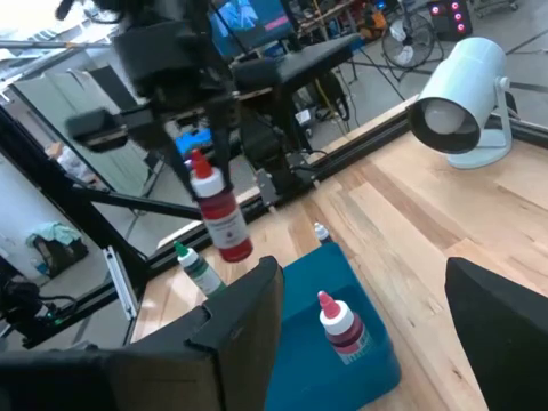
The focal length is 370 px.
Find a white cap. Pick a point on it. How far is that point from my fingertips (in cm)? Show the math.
Where the fingertips would meet: at (366, 271), depth ≈ 10.9 cm
White cap: at (337, 324), depth ≈ 31.7 cm
Ahead = object depth − fingertip depth = 31.7 − 10.9 = 20.8 cm
Right of the fingertips ≈ -0.4 cm
Down from the fingertips ≈ 8.1 cm
Total distance = √(ahead² + right² + down²) = √(20.8² + (-0.4)² + 8.1²) = 22.3 cm
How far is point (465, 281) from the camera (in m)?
0.09
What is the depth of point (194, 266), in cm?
57.2
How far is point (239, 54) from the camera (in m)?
1.26
